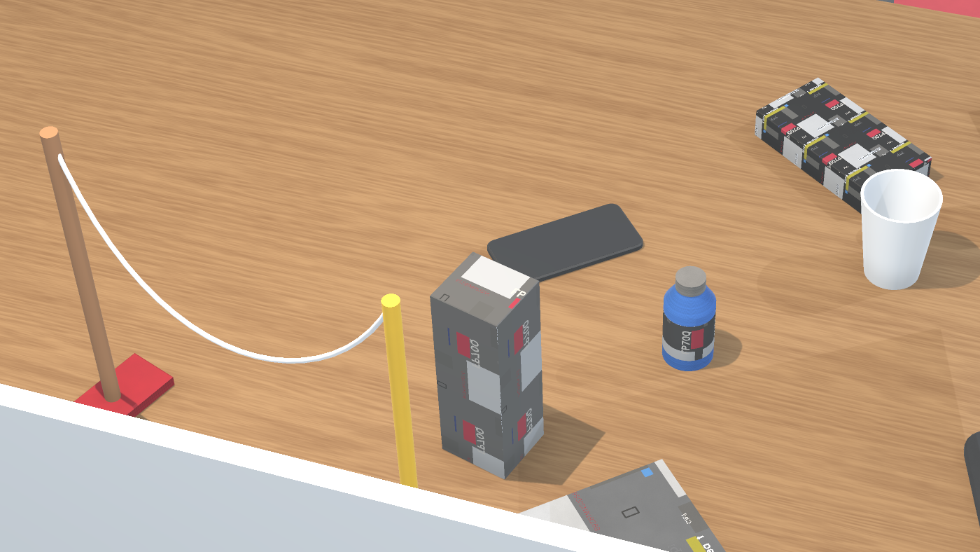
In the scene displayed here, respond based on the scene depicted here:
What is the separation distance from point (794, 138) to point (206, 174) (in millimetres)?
653

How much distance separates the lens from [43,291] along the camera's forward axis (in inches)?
85.62

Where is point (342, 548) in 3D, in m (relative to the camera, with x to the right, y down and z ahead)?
(-0.112, 0.207, 1.569)

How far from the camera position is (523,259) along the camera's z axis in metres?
2.170

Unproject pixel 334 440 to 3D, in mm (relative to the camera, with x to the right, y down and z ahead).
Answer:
(-152, 161, 2007)

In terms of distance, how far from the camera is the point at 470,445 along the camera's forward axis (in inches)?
77.23

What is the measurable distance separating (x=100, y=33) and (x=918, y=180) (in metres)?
1.011

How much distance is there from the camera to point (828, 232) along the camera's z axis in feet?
7.197

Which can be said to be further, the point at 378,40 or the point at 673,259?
the point at 378,40

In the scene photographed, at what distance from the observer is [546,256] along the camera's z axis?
7.127ft

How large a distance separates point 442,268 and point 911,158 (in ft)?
1.709

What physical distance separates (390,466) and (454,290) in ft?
0.733

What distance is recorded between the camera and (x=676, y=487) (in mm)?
1916

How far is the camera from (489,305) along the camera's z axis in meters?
1.836

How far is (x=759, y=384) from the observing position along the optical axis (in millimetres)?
2040

